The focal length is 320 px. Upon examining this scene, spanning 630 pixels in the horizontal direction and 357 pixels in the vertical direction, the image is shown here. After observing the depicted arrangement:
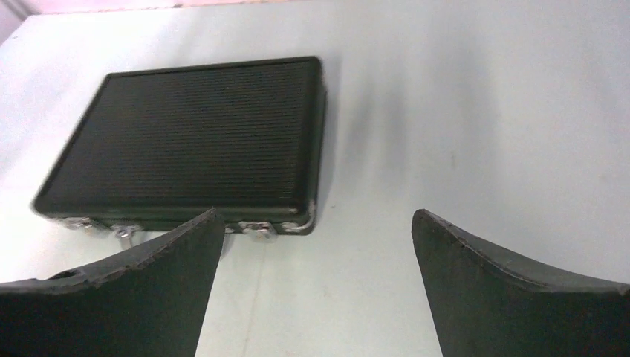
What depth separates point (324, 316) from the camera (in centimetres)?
28.8

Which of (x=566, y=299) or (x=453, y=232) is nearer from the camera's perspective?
(x=566, y=299)

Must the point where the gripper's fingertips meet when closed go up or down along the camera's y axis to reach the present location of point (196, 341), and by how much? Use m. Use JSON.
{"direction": "down", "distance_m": 0.043}

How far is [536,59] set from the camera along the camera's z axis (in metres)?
0.40

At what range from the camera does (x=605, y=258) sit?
275mm

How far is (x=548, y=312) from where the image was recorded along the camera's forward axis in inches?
2.38

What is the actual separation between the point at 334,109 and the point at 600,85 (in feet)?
1.01

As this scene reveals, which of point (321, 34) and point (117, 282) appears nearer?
point (117, 282)

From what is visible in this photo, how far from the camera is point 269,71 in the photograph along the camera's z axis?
368mm

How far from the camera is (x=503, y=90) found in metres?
0.38

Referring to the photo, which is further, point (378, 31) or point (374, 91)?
point (378, 31)

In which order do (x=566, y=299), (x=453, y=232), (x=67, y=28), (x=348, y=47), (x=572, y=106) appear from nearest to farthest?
(x=566, y=299) < (x=453, y=232) < (x=572, y=106) < (x=348, y=47) < (x=67, y=28)

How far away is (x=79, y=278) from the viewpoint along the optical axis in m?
0.07

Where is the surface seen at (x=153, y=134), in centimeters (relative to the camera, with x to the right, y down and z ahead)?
(-18.0, -4.8, 34.8)

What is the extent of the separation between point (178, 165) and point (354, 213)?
185 mm

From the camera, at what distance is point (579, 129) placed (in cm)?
34.1

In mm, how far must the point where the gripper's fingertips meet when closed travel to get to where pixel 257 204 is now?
144

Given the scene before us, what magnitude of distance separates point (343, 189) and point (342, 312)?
12.5cm

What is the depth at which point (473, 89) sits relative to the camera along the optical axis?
0.39 meters

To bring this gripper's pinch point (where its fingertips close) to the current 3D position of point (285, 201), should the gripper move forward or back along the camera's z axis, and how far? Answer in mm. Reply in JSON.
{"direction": "forward", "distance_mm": 130}

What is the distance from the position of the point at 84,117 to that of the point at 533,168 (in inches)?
20.13

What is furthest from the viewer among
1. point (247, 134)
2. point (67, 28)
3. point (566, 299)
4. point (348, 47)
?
point (67, 28)

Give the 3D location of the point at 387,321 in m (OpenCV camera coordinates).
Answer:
(0.061, 0.124, 0.278)

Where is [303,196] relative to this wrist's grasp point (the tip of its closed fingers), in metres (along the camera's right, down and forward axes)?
(-0.012, -0.002, 0.133)

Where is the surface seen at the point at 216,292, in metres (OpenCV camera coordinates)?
(-0.100, 0.112, 0.315)

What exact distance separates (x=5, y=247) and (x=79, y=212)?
0.532ft

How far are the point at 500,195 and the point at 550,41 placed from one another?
24.5 cm
